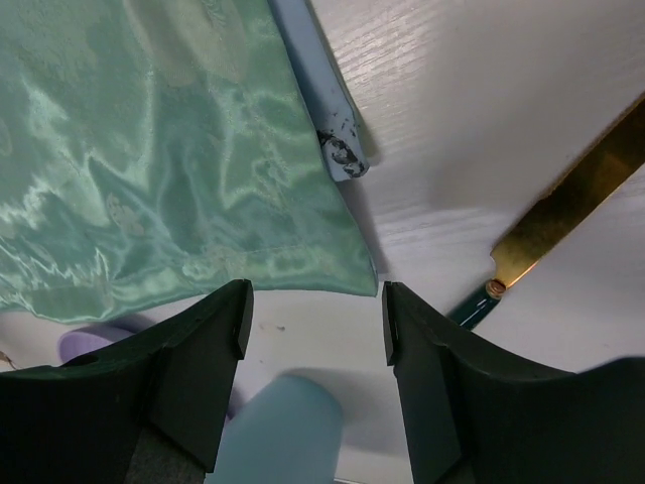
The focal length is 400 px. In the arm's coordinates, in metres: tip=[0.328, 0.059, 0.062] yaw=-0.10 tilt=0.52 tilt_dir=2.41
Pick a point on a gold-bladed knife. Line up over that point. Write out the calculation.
Gold-bladed knife: pixel (617, 153)
Going straight down, the gripper lands at: (358, 236)
Offset right in the image ≈ 0.086 m
Offset up in the image ≈ 0.052 m
Image right, in the arm's axes = (cos(yaw), sin(yaw)) = (cos(-0.10), sin(-0.10)) = (0.995, -0.100)
Image up, in the arm's axes = (-sin(yaw), cos(yaw)) = (0.100, 0.995)
Move = offset right · image right + offset up · image up = 0.086 · (0.995, -0.100) + 0.052 · (0.100, 0.995) = (0.091, 0.043) m
New position = tip + move = (0.328, 0.059) + (0.091, 0.043) = (0.419, 0.102) m
Distance to move = √(0.091² + 0.043²) = 0.101 m
Lined up already (within 0.02 m)? 0.101 ≥ 0.02, so no
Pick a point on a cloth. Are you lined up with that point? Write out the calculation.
Cloth: pixel (164, 176)
Going straight down, the gripper lands at: (358, 236)
Offset right in the image ≈ -0.111 m
Offset up in the image ≈ 0.010 m
Image right, in the arm's axes = (cos(yaw), sin(yaw)) = (cos(-0.10), sin(-0.10)) = (0.995, -0.100)
Image up, in the arm's axes = (-sin(yaw), cos(yaw)) = (0.100, 0.995)
Move = offset right · image right + offset up · image up = -0.111 · (0.995, -0.100) + 0.010 · (0.100, 0.995) = (-0.109, 0.021) m
New position = tip + move = (0.328, 0.059) + (-0.109, 0.021) = (0.219, 0.080) m
Distance to move = √((-0.109)² + 0.021²) = 0.111 m
Lined up (within 0.02 m)? 0.111 ≥ 0.02, so no
